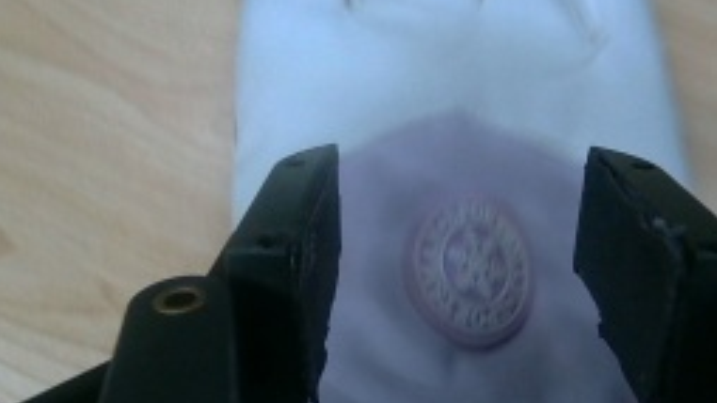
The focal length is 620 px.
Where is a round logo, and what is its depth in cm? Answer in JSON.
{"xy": [455, 305], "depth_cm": 10.1}
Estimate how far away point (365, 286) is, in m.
0.10
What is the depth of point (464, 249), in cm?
10.3
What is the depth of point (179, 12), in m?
0.19
